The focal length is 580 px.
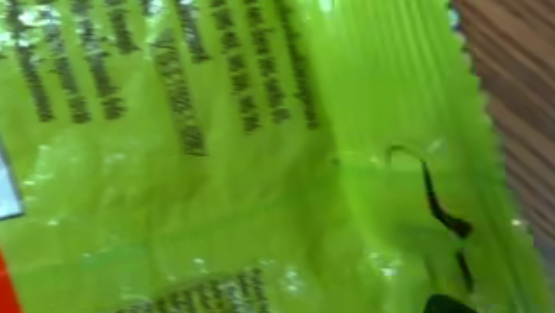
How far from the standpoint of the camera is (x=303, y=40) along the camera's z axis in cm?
9.2

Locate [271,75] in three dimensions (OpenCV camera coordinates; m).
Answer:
(-0.001, -0.013, 0.093)

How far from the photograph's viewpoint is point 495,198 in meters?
0.102

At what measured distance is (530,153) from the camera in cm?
10.3

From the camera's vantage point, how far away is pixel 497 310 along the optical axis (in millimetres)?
106

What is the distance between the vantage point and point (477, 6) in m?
0.097

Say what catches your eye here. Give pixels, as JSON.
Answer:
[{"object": "packet", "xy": [182, 96]}]

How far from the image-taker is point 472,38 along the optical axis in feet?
0.322

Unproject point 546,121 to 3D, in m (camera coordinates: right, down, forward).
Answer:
(0.042, -0.006, 0.101)

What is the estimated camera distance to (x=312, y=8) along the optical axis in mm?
91

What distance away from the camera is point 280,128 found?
95 millimetres
